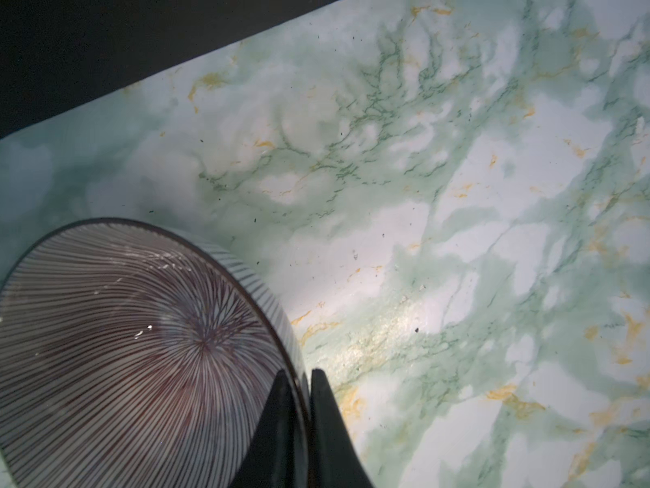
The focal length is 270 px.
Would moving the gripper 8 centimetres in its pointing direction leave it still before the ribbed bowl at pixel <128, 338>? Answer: No.
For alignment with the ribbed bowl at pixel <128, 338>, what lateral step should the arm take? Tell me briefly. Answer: Roughly 8.0 centimetres to the left.
